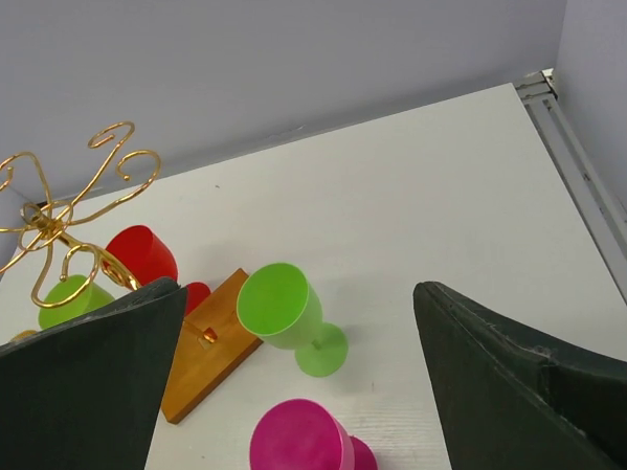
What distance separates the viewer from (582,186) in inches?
22.99

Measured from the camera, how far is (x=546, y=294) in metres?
0.51

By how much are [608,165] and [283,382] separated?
55.3cm

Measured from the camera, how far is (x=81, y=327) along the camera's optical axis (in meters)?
0.09

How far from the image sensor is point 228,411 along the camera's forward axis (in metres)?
0.55

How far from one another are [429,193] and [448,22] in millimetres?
285

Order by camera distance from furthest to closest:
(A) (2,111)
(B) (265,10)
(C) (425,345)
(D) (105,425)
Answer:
(A) (2,111)
(B) (265,10)
(C) (425,345)
(D) (105,425)

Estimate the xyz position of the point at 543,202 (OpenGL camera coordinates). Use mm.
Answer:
(322, 45, -577)

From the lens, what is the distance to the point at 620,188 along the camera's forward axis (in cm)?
57.0

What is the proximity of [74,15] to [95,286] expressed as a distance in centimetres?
43.8

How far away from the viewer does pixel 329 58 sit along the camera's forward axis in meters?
0.72

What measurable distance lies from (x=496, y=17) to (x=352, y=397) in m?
0.62

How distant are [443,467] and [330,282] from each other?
0.895 ft

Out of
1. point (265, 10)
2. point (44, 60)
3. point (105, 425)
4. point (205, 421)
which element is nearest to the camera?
point (105, 425)

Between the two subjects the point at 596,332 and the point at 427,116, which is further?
the point at 427,116

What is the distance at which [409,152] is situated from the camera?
0.71 metres

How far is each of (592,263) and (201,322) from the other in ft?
1.76

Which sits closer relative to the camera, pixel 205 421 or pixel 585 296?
pixel 585 296

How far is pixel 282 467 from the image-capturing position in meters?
0.34

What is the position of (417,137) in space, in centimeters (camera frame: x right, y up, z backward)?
(18.1, 17.0, -72.1)

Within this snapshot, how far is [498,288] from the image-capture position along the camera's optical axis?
53.0 cm

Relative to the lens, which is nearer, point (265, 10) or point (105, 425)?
point (105, 425)

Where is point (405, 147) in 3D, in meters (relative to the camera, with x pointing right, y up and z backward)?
(0.160, 0.153, -0.717)
